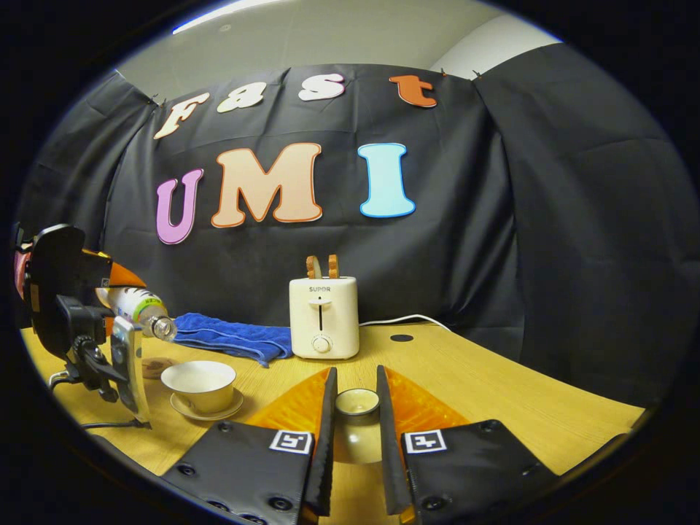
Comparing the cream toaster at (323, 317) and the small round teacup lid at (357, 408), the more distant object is the cream toaster.
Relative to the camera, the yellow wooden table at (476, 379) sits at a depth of 0.274 metres.
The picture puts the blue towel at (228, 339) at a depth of 0.426 metres.
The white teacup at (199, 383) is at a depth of 0.198 metres.
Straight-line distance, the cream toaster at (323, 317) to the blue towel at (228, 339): 0.222 metres.
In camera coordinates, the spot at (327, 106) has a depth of 0.753 metres.
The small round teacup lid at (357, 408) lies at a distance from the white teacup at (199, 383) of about 0.218 metres.
